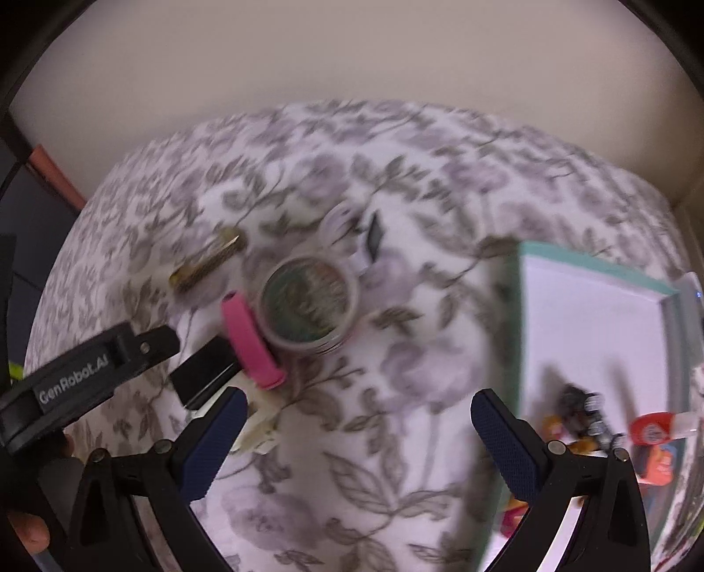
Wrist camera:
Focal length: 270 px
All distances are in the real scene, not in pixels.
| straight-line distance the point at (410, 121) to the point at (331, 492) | 38.6 cm |
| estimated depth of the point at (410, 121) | 27.3 cm |
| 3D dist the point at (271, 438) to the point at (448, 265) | 18.2 cm |
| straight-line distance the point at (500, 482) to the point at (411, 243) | 18.5 cm |
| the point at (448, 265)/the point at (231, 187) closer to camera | the point at (448, 265) |
